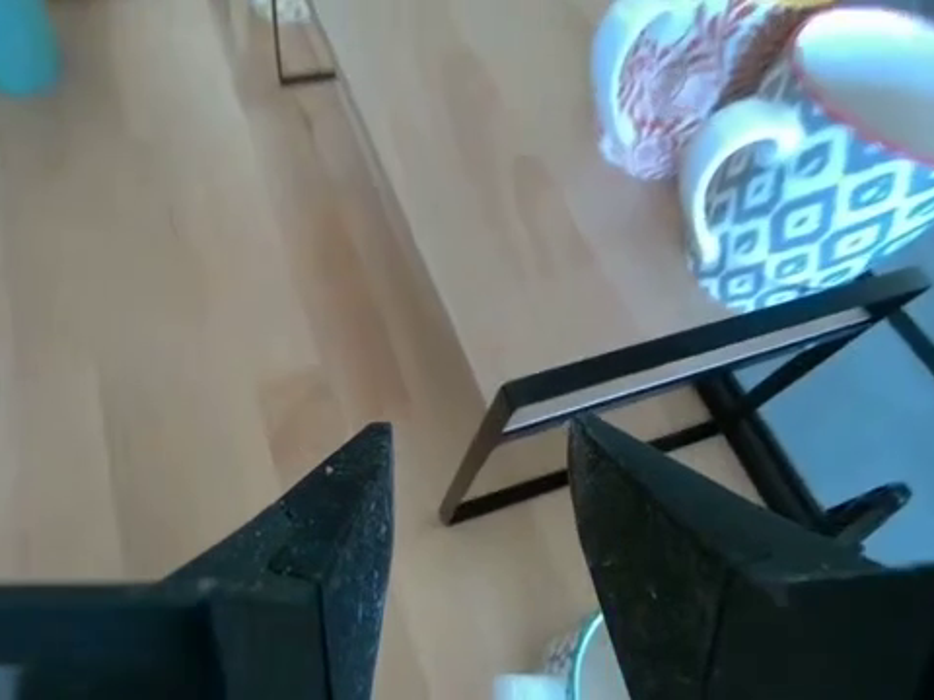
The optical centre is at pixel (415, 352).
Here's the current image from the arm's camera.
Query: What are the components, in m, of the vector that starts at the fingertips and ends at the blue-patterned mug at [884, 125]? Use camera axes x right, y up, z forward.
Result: 0.152, 0.096, 0.109
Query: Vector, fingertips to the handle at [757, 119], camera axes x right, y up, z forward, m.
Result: 0.108, 0.099, 0.110
